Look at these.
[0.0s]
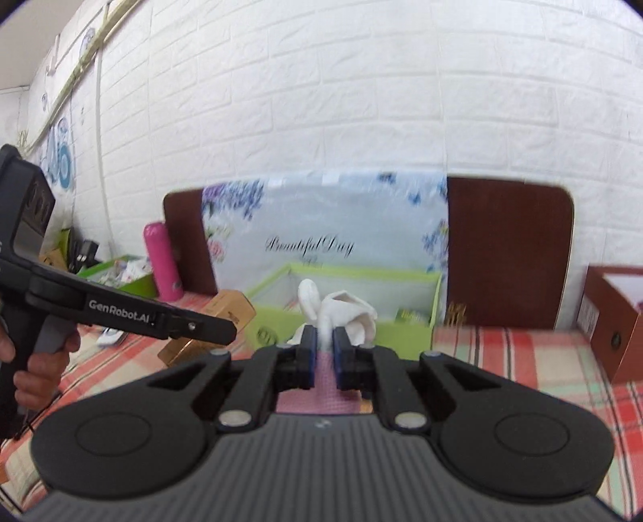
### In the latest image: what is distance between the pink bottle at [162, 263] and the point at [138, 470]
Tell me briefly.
Approximately 69.7 centimetres.

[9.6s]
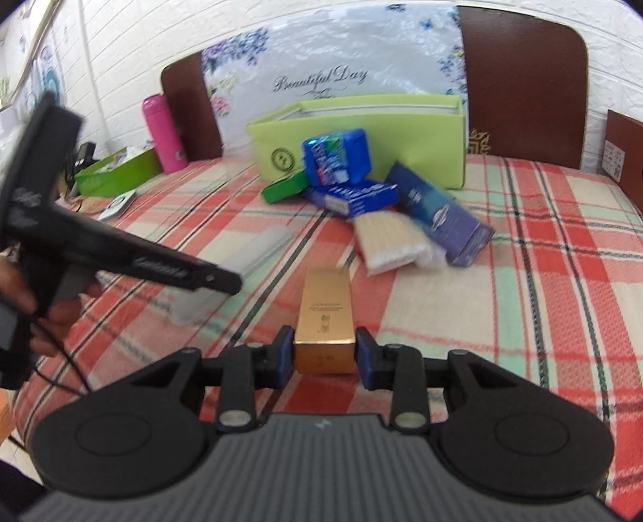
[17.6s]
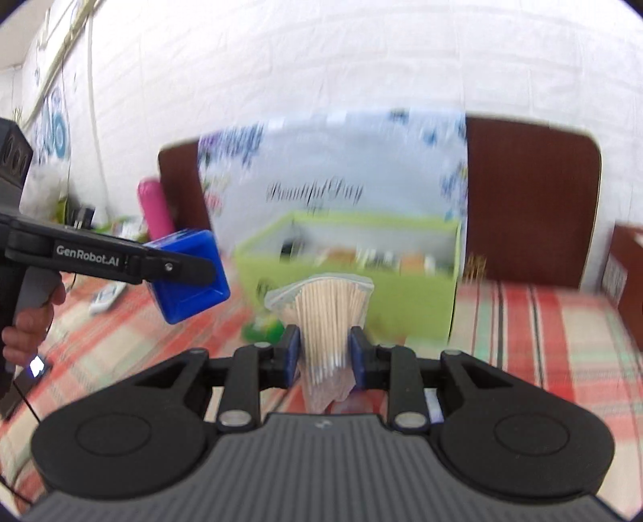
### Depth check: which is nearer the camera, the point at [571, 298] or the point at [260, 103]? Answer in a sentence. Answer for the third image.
The point at [571, 298] is in front.

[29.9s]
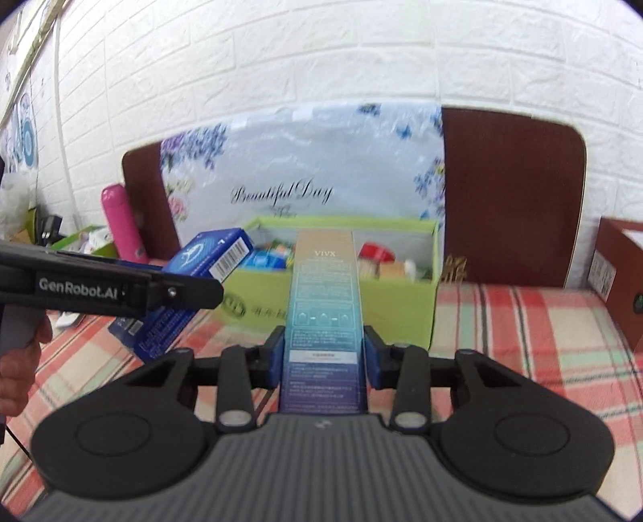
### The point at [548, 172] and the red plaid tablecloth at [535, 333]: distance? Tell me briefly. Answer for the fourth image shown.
Somewhere around 20.6 centimetres.

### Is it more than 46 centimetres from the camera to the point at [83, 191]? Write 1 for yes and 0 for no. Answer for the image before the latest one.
1

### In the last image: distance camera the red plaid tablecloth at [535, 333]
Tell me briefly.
Maybe 27.2 centimetres.

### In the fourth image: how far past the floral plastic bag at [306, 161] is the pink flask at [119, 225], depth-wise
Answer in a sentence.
My estimate is 12.3 centimetres.

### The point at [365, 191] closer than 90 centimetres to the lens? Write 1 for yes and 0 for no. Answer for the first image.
1

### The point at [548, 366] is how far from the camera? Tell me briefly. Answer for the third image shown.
23.7 centimetres from the camera.

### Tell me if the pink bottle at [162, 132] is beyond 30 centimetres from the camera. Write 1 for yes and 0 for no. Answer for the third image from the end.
1

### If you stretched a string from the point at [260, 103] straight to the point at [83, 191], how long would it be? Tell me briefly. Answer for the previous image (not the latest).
~93.8 centimetres

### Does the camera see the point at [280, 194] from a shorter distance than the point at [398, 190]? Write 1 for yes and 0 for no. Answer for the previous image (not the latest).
0

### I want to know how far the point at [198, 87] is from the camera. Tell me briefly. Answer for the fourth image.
Looks like 42.3 centimetres.

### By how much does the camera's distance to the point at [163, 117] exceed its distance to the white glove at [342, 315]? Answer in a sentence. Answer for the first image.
The point at [163, 117] is 46.7 centimetres farther back.

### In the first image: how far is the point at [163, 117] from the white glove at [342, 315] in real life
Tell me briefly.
Straight line: 72.5 centimetres.

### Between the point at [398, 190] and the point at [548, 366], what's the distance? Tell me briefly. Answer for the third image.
roughly 30.6 centimetres

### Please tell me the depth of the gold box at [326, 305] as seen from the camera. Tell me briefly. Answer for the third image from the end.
Roughly 14.6 centimetres.

